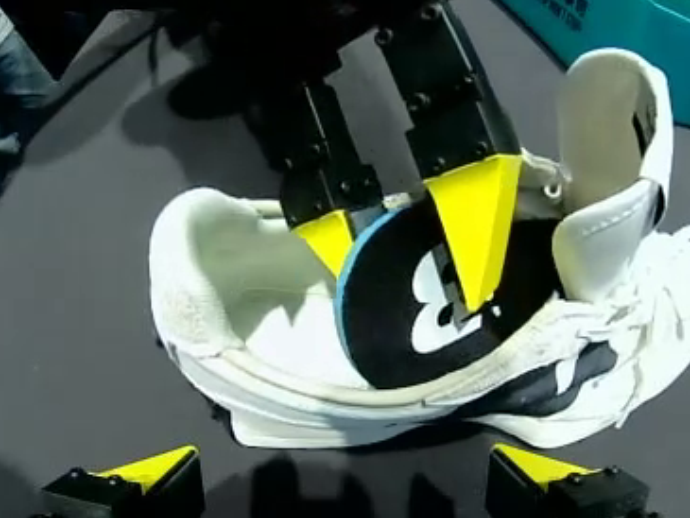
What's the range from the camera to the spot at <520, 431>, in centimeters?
approximately 16.6 centimeters
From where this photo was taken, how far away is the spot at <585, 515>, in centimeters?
approximately 5.3 centimeters
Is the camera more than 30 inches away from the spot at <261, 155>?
no
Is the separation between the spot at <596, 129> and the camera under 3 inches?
no
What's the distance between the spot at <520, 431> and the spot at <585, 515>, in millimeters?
approximately 125 millimeters
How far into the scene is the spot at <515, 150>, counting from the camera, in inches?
approximately 3.7 inches
